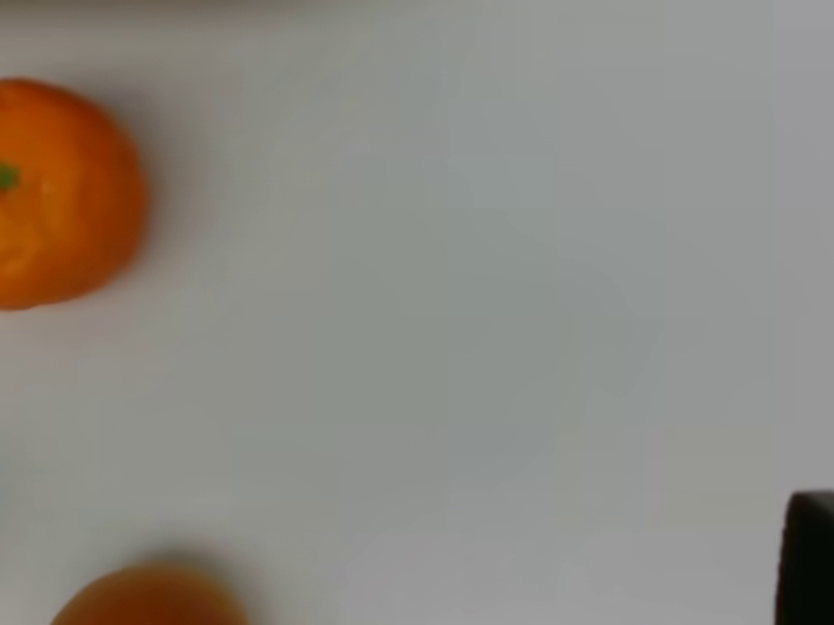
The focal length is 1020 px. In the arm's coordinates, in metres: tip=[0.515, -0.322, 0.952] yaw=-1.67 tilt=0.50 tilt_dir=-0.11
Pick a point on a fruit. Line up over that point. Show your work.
Fruit: at (21, 187)
Where the gripper would land: (346, 462)
Error right in the picture: about -0.097 m
Error up in the picture: about 0.084 m
Picture right, in the arm's axes = (cos(yaw), sin(yaw)) = (cos(-1.67), sin(-1.67)) = (-0.099, -0.995)
Picture up, in the arm's axes = (-sin(yaw), cos(yaw)) = (0.995, -0.099)
Move = error right * picture right + error up * picture up = -0.097 * (-0.099, -0.995) + 0.084 * (0.995, -0.099) = (0.093, 0.088) m
Goal = tip + move = (0.515, -0.322) + (0.093, 0.088) = (0.608, -0.234) m
Length of the move = sqrt(0.093^2 + 0.088^2) = 0.128 m
Lined up before the move (within 0.02 m)? 0.128 >= 0.02, so no
